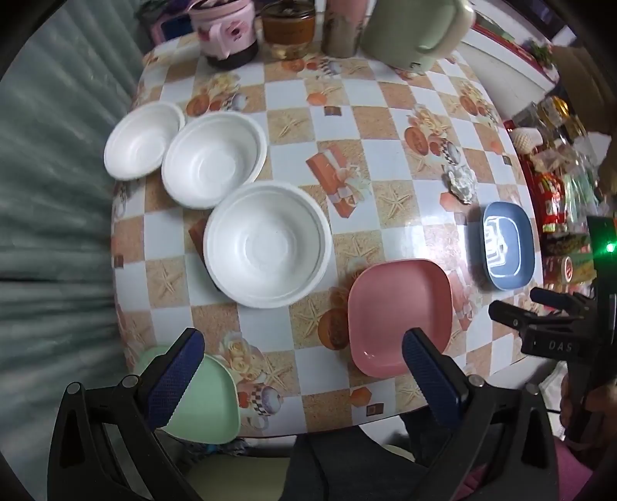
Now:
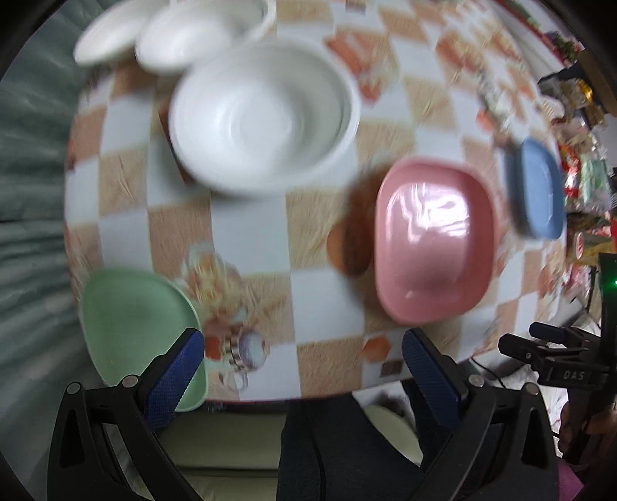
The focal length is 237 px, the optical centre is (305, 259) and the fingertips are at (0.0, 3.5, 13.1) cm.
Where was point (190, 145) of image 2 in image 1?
[219, 270]
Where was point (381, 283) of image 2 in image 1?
[357, 353]
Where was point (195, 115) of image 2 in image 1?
[219, 246]
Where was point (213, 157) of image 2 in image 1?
[236, 278]
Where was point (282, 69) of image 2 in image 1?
[275, 203]
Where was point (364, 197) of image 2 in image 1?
[342, 295]
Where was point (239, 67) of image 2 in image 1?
[245, 203]
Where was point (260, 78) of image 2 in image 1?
[261, 210]
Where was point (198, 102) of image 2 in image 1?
[220, 235]
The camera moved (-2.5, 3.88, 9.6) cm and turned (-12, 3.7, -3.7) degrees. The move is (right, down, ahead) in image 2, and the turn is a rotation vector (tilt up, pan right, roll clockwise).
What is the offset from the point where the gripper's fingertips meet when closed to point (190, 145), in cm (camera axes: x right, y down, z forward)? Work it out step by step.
Same point in image 1: (219, 270)
Lens distortion: too large to triangulate
Estimated depth ≈ 13.9 cm
Right of the camera ≈ -8.1 cm
Down from the camera ≈ -8.1 cm
From the fingertips = (right, down, depth) - fingertips = (-8.1, -8.1, 13.9) - (0.0, 3.5, 13.1) = (-8.1, -11.6, 0.8) cm
Would closing now pinch that exact spot? no
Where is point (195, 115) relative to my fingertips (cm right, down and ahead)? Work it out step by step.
Same point in image 1: (219, 246)
Lens distortion: too large to triangulate
Estimated depth ≈ 14.2 cm
Right of the camera ≈ -8.4 cm
Down from the camera ≈ -11.0 cm
From the fingertips = (right, down, depth) - fingertips = (-8.4, -11.0, 14.2) - (0.0, 3.5, 13.1) = (-8.4, -14.5, 1.1) cm
Would closing now pinch that exact spot? no
